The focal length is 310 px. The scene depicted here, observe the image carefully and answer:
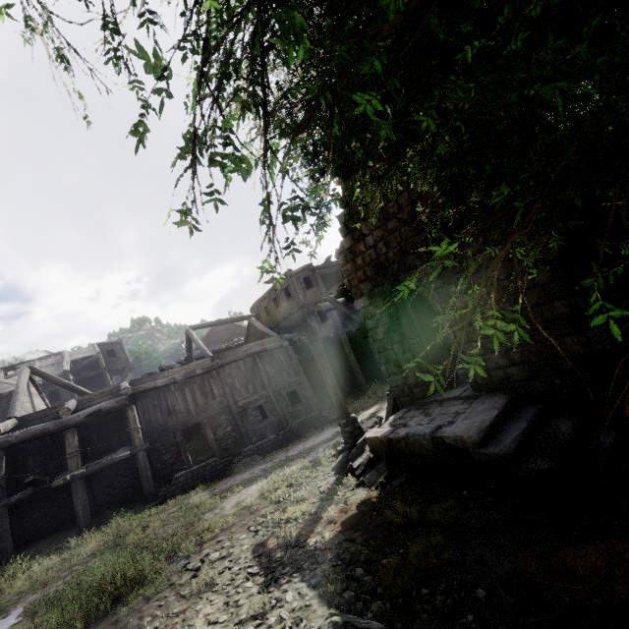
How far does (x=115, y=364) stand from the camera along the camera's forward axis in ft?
106

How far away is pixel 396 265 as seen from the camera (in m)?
9.67

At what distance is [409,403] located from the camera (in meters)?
10.6

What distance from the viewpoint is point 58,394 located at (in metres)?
29.2

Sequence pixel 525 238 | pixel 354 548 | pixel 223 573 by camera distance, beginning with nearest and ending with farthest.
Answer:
pixel 525 238
pixel 354 548
pixel 223 573

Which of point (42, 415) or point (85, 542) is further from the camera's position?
point (42, 415)

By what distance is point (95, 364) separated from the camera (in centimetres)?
3691

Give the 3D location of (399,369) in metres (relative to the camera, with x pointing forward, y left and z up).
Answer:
(10.52, -2.84, -1.83)

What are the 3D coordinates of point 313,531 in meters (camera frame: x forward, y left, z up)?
(6.78, 0.03, -4.67)

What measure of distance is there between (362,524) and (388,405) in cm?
561

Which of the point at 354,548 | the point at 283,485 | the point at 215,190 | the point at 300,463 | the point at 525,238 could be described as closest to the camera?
the point at 215,190

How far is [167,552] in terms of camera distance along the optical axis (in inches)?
312

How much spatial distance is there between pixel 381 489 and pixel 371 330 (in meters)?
5.02

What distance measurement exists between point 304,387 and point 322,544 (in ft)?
48.0

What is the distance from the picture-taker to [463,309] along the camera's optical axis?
27.7 feet

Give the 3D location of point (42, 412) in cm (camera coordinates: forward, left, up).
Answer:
(1456, 1258, -453)

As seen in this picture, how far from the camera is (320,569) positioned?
547 centimetres

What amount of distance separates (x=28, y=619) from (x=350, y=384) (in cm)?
2093

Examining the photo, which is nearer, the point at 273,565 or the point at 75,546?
the point at 273,565

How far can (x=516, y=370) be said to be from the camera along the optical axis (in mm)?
7828

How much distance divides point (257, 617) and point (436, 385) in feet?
19.5

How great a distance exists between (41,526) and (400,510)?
51.8ft

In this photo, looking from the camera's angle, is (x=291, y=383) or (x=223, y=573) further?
(x=291, y=383)
